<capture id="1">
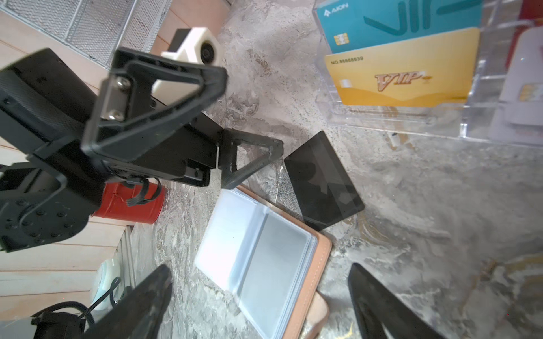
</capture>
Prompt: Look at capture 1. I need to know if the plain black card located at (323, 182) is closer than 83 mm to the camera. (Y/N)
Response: N

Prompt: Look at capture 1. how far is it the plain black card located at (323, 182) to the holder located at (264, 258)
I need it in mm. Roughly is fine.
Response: 91 mm

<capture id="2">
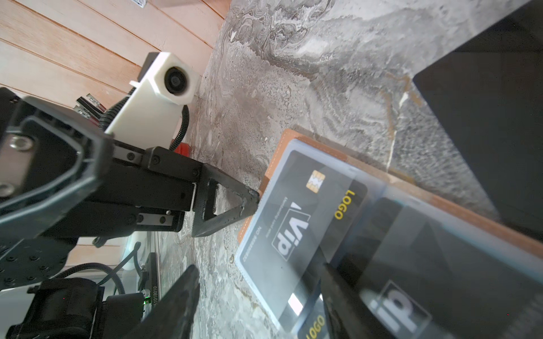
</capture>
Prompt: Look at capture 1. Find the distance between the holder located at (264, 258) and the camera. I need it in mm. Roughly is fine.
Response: 188 mm

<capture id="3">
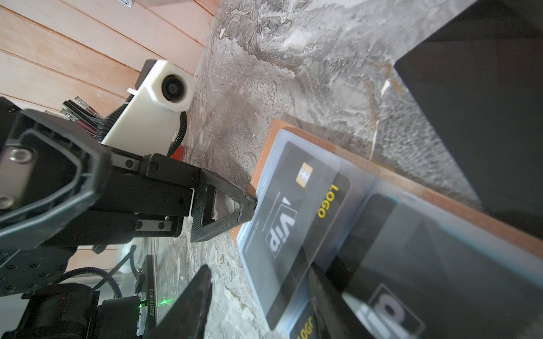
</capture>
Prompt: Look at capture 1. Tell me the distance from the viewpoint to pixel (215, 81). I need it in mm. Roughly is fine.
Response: 102 mm

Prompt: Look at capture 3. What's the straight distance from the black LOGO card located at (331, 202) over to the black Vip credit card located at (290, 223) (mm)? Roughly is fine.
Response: 30 mm

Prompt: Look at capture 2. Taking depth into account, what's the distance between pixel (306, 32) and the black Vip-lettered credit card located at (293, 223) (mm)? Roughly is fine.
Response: 166 mm

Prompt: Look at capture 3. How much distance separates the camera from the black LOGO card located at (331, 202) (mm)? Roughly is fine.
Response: 94 mm

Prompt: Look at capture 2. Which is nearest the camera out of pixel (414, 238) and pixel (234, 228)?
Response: pixel (414, 238)

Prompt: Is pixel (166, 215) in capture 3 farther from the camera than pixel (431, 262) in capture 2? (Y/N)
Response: Y

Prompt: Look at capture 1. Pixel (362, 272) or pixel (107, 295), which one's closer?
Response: pixel (362, 272)

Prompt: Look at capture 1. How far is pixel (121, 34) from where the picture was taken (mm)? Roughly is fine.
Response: 368 mm

